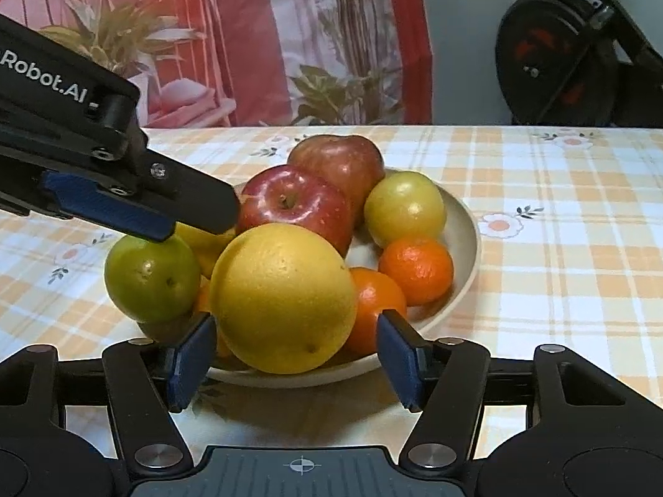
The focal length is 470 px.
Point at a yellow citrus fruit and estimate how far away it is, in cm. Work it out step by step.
Location: (405, 204)
Endpoints: (364, 213), (443, 201)
Apparent span = √((443 - 364)² + (213 - 201)²) = 80 px
Actual span ≈ 4.5 cm
Distance = focal length · actual span / apparent span = 470 · 4.5 / 80 = 26.4 cm
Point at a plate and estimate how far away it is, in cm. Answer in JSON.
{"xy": [461, 235], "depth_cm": 24.7}
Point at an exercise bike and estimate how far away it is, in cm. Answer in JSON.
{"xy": [561, 72], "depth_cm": 110.4}
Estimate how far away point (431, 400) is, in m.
0.073
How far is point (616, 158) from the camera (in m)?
0.326
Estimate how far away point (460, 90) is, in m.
1.481
